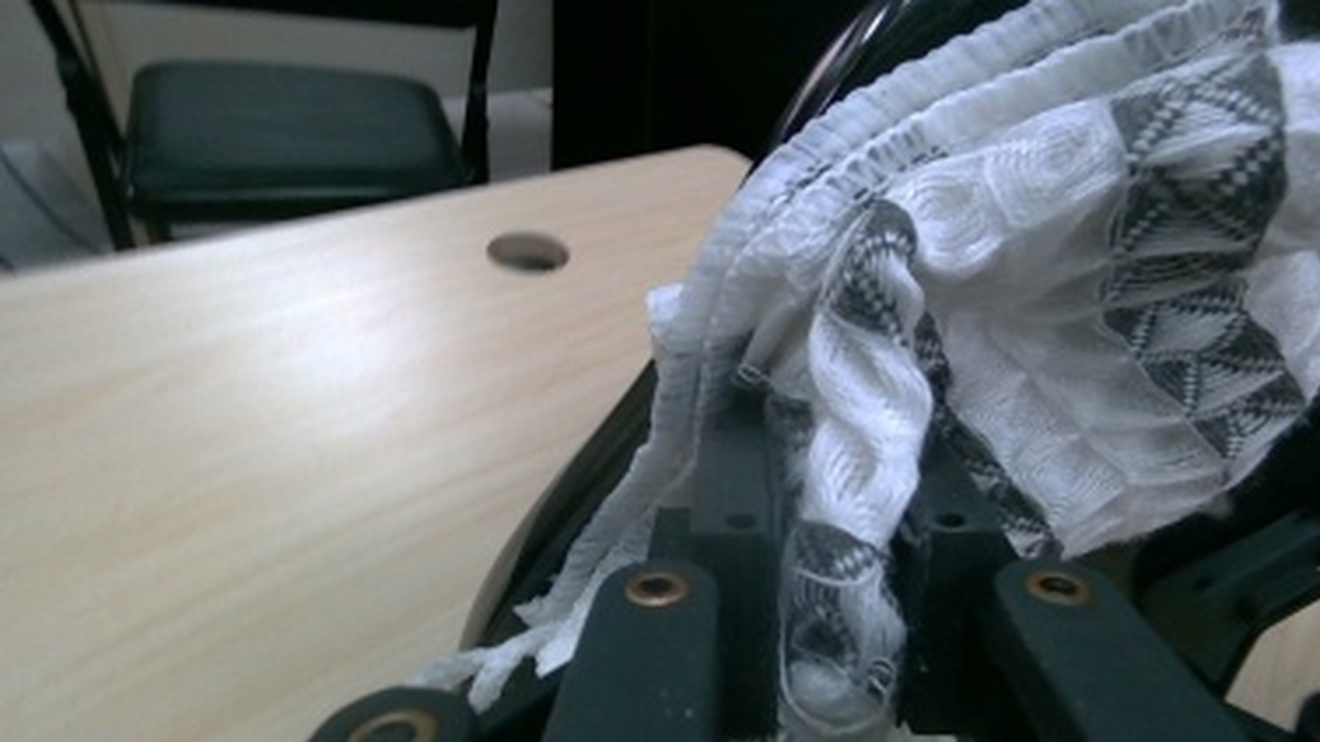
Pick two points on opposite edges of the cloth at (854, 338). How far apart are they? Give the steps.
Physical span ≈ 6.6 cm
Edge pixels: (715, 225), (1108, 545)
Span in the image = √((1108 − 715)² + (545 − 225)²) = 507 px
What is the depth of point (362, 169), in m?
0.971
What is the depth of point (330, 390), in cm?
34.8
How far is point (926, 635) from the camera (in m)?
0.080
